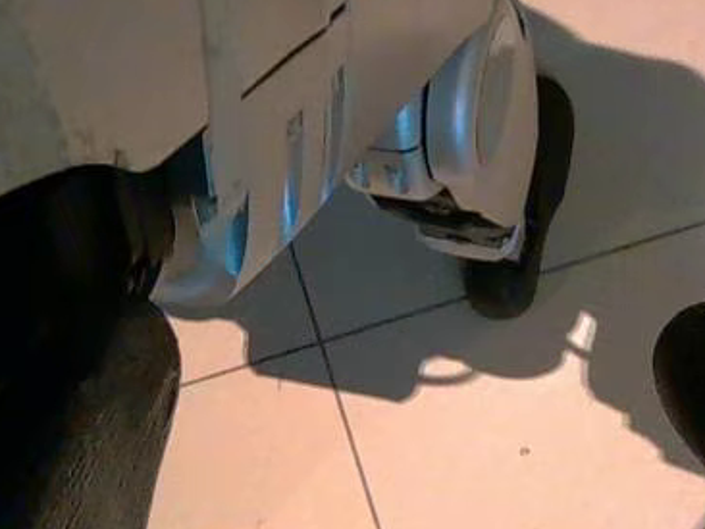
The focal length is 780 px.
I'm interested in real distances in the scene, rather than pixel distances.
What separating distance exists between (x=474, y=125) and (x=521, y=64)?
56 mm

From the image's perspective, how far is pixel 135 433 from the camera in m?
0.083

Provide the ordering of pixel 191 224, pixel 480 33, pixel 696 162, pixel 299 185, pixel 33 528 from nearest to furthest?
pixel 33 528 → pixel 191 224 → pixel 299 185 → pixel 480 33 → pixel 696 162

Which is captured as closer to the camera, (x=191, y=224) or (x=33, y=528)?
(x=33, y=528)

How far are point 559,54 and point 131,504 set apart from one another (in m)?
0.551

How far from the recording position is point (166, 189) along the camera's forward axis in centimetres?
10.9

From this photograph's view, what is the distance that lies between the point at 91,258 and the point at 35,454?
1.40 inches

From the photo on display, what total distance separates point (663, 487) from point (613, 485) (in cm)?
3.5

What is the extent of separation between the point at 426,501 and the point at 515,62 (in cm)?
41.4

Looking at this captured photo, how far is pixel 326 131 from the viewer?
153mm

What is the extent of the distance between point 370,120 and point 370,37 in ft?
0.073

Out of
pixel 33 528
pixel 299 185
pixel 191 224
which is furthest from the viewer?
pixel 299 185

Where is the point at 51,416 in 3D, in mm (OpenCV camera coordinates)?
(-27, 14, 70)

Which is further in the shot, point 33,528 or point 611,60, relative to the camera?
point 611,60

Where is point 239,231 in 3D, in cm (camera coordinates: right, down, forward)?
(-1.8, -0.5, 12.8)

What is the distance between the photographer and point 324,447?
2.111 feet

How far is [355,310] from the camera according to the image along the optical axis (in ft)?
2.046

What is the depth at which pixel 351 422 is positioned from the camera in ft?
2.076

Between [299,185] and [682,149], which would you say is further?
[682,149]

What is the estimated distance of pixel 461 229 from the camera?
416 millimetres

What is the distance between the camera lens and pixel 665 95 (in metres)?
0.553

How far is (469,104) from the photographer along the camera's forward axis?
0.263 metres

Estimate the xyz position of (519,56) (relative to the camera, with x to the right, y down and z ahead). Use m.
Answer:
(0.064, -0.080, 0.302)
